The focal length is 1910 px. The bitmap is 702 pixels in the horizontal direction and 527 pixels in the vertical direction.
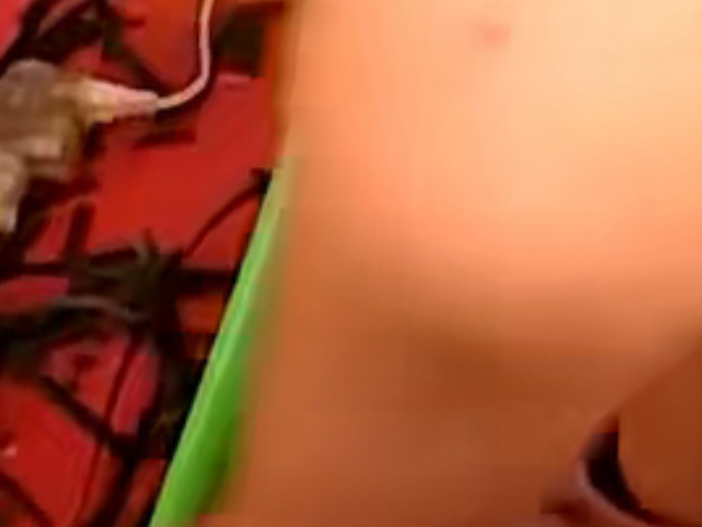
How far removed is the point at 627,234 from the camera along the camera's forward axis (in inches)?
16.22

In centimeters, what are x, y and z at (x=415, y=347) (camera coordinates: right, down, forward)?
(1.5, 2.0, 47.5)

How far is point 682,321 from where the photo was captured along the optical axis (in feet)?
1.419

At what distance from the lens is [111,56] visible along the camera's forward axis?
1.054 meters

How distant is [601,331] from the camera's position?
0.438 m

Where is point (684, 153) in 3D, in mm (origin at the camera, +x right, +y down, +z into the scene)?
(66, -22, 391)

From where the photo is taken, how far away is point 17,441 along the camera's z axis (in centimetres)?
87.3

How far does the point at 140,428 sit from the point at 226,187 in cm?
14.9

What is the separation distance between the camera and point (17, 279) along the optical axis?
3.105ft

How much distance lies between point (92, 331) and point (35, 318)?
36mm

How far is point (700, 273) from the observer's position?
418 mm

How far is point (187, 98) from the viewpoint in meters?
1.007

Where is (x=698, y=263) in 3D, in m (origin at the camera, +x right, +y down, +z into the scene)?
(0.072, 0.000, 0.415)

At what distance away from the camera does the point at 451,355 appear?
46.1 centimetres

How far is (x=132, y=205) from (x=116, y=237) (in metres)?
0.020
